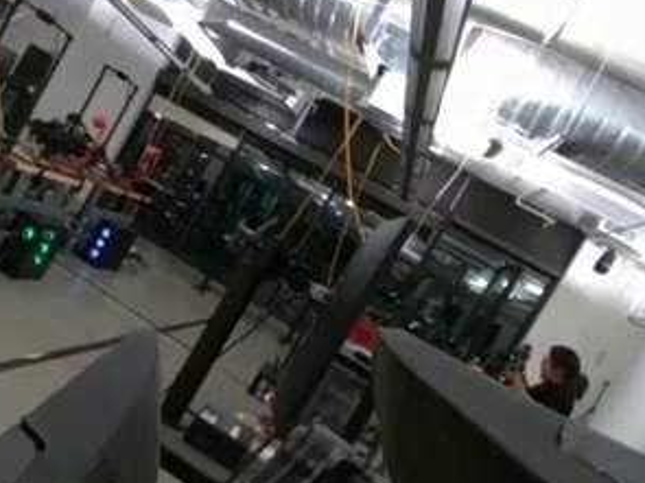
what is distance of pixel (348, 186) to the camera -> 5.54 m
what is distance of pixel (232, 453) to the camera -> 1.25 m
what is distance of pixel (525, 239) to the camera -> 5.51 m
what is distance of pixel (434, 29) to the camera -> 2.85 m
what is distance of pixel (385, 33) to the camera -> 4.69 m
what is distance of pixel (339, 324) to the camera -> 1.24 m
